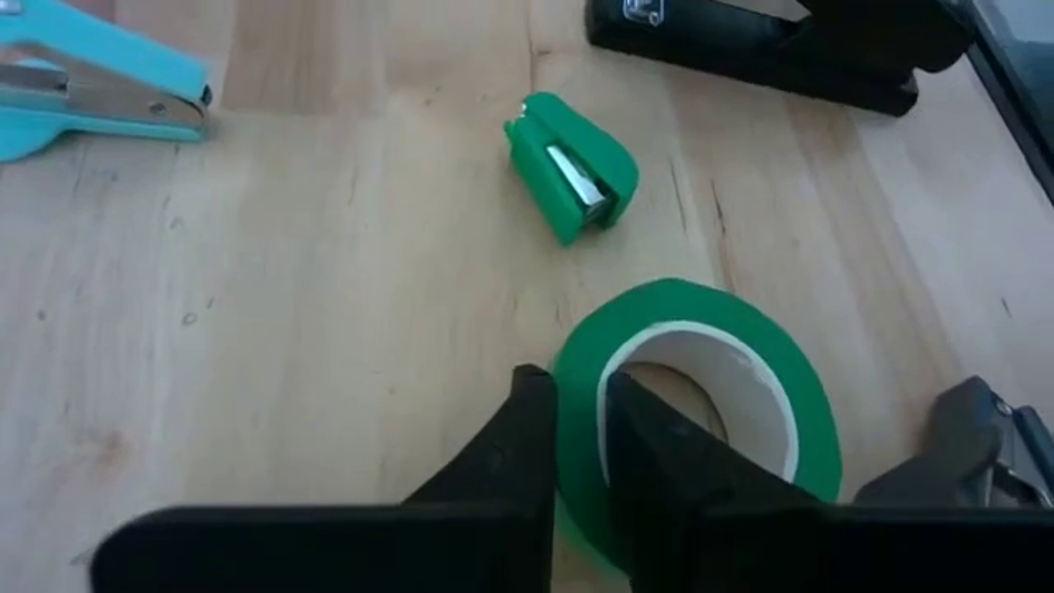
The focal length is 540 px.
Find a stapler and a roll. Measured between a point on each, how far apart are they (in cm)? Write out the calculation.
Stapler: pixel (844, 56), depth ≈ 18.8 cm
Roll: pixel (679, 326), depth ≈ 11.6 cm
Difference across the image ≈ 12.2 cm
Depth difference = 18.8 − 11.6 = 7.2 cm
Straight-line distance = √(difference across the image² + depth difference²) = √(12.2² + 7.2²) = 14.2 cm
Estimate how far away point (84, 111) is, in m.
0.128
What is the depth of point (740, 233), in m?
0.163
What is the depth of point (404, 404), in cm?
12.5
